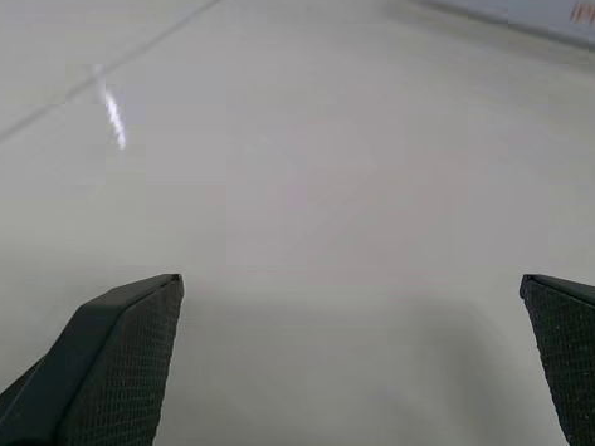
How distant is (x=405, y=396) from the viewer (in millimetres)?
105

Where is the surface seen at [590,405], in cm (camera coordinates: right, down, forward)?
(4.6, 2.9, 7.6)

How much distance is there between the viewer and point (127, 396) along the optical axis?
0.235 feet

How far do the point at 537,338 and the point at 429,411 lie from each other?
2.6cm

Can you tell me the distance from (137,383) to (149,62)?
0.19 metres

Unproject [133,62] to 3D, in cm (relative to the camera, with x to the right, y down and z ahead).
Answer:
(-7.5, -7.4, 23.1)

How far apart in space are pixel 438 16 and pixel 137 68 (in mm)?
151

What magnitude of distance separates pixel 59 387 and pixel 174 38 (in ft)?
0.71

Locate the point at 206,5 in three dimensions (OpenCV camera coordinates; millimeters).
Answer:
(-48, -116, 271)

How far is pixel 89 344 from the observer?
0.07 m

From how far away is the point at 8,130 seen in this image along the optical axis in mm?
198

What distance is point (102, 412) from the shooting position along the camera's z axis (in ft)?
0.21

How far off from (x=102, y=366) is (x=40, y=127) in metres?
0.16

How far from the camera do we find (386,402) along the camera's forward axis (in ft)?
0.34

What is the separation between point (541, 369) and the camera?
0.10m

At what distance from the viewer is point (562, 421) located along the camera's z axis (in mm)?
84

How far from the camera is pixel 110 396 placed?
0.218 feet
